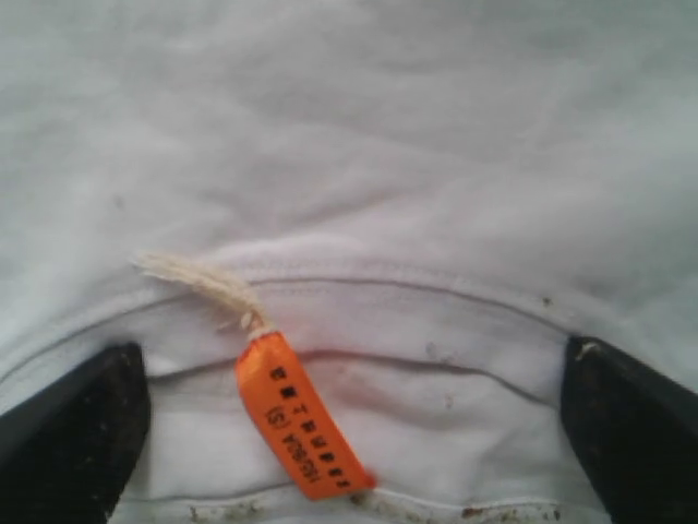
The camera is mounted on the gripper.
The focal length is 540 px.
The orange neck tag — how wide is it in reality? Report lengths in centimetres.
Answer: 1.3 centimeters
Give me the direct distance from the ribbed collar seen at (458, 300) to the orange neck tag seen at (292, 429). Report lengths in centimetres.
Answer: 4.4 centimeters
